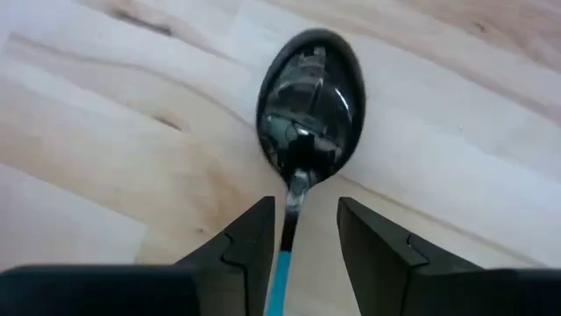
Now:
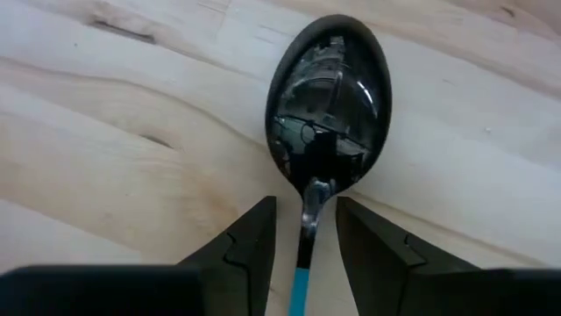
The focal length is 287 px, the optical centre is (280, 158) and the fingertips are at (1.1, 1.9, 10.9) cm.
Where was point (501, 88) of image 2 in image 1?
[472, 91]
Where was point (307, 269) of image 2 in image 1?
[289, 251]
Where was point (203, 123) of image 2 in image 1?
[209, 108]
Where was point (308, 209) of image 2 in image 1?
[292, 195]
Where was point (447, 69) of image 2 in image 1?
[424, 72]
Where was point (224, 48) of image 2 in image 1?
[231, 43]
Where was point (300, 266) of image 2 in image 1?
[283, 249]
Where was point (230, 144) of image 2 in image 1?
[233, 127]
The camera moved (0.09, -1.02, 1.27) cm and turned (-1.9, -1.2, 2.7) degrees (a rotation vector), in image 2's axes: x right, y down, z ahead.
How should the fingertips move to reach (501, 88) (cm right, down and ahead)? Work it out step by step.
In image 1: (472, 91)
Lens distortion: small
With the camera's turn undone = (472, 91) rotated by (1.9, 1.2, -2.7) degrees = (479, 70)
Parallax in x = 479 − 501 = -22 px
Pixels from centre = 479 − 280 = 199 px
Depth = (focal length × move right − pixels from centre × move ahead) ÷ parallax = (287 × 0.09 − 199 × 1.27) ÷ (-22) = (25.83 − 252.73) ÷ (-22) = -226.9 ÷ (-22) = 10.3 cm
Right of the camera ≈ 8.1 cm
Down from the camera ≈ -2.6 cm
From the fingertips = (right, down, depth) − fingertips = (8.1, -2.6, 10.3) − (1.1, 1.9, 10.9) = (7.0, -4.5, -0.6) cm
If I closed now, would that point be between the fingertips? no
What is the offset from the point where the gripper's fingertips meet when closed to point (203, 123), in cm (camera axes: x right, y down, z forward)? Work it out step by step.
In image 1: (209, 108)
Lens distortion: small
With the camera's turn undone = (209, 108) rotated by (1.9, 1.2, -2.7) degrees = (212, 102)
Parallax in y = 102 − 123 = -21 px
Pixels from centre = 102 − 158 = -56 px
Depth = (focal length × move down − pixels from centre × move ahead) ÷ parallax = (287 × (-1.02) − (-56) × 1.27) ÷ (-21) = (-292.74 − (-71.12)) ÷ (-21) = -221.62 ÷ (-21) = 10.6 cm
Right of the camera = (x − centre x) × depth ÷ focal length = (203 − 280) × 10.6 ÷ 287 = -2.8 cm
Down from the camera = (y − centre y) × depth ÷ focal length = (123 − 158) × 10.6 ÷ 287 = -1.3 cm
From the fingertips = (right, down, depth) − fingertips = (-2.8, -1.3, 10.6) − (1.1, 1.9, 10.9) = (-3.9, -3.2, -0.3) cm
If I closed now, would that point be between the fingertips? no
